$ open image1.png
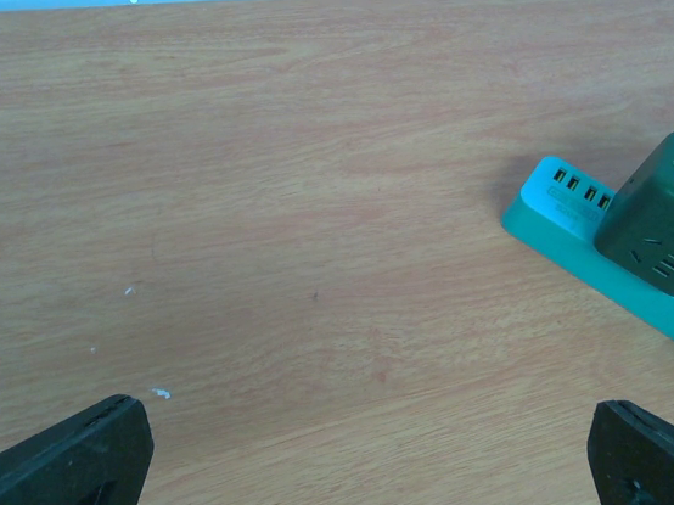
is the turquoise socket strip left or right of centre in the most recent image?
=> right
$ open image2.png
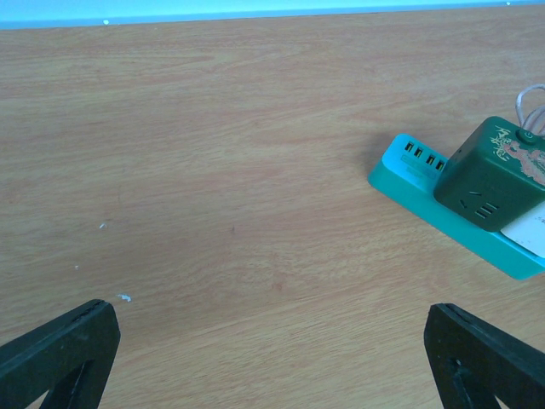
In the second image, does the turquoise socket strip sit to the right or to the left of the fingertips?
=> right
